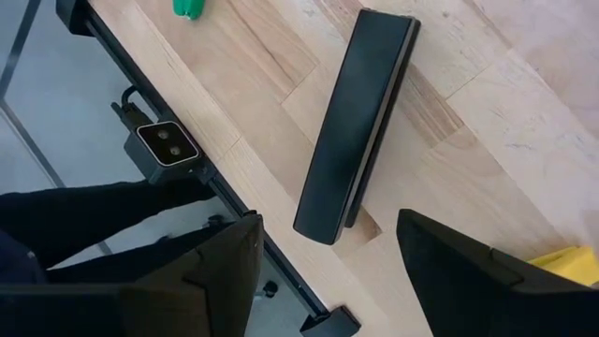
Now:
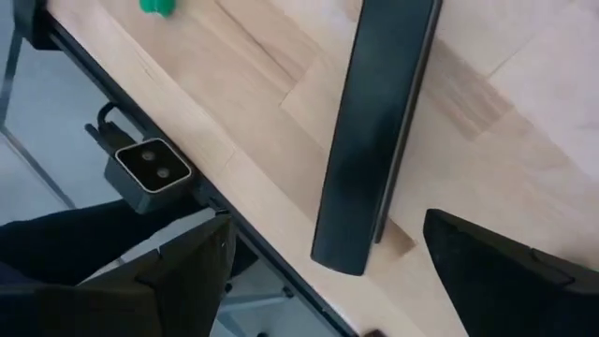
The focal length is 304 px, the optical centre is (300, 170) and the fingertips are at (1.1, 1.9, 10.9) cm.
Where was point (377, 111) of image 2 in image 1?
[356, 115]
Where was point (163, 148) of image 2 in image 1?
[176, 130]
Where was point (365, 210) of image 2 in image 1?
[339, 191]
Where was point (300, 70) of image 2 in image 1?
[300, 77]
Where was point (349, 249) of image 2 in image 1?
[323, 222]
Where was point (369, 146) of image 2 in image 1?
[347, 142]
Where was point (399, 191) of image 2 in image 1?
[371, 186]
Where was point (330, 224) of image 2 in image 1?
[310, 205]
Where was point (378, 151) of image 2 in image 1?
[356, 148]
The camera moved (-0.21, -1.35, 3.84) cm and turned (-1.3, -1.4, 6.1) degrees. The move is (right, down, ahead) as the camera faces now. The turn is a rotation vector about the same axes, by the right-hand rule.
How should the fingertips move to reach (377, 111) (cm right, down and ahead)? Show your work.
In image 1: (356, 115)
Lens distortion: small
Corrected for the turn = (356, 115) rotated by (1.3, 1.4, -6.1) degrees = (357, 101)
Disparity in x = 357 - 377 = -20 px
Pixels from centre = 357 - 300 = 57 px
Depth = (focal length × move right - pixels from centre × move ahead) / disparity = (304 × (-0.21) - 57 × 3.84) / (-20) = (-63.84 - 218.88) / (-20) = -282.72 / (-20) = 14.1 cm
Right of the camera = (x - centre x) × depth / focal length = (377 - 300) × 14.1 / 304 = 3.6 cm
Down from the camera = (y - centre y) × depth / focal length = (111 - 170) × 14.1 / 304 = -2.7 cm
Offset = (right, down, depth) - fingertips = (3.6, -2.7, 14.1) - (1.1, 1.9, 10.9) = (2.5, -4.6, 3.2) cm
Is that point where the fingertips would close? no
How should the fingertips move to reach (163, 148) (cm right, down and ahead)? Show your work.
In image 1: (176, 130)
Lens distortion: small
Corrected for the turn = (176, 130) rotated by (1.3, 1.4, -6.1) degrees = (180, 136)
Disparity in x = 180 - 163 = 17 px
Pixels from centre = 180 - 300 = -120 px
Depth = (focal length × move right - pixels from centre × move ahead) / disparity = (304 × (-0.21) - (-120) × 3.84) / 17 = (-63.84 - (-460.8)) / 17 = 396.96 / 17 = 23.4 cm
Right of the camera ≈ -10.7 cm
Down from the camera ≈ -1.7 cm
Offset = (right, down, depth) - fingertips = (-10.7, -1.7, 23.4) - (1.1, 1.9, 10.9) = (-11.8, -3.6, 12.5) cm
Is that point where the fingertips would close? no
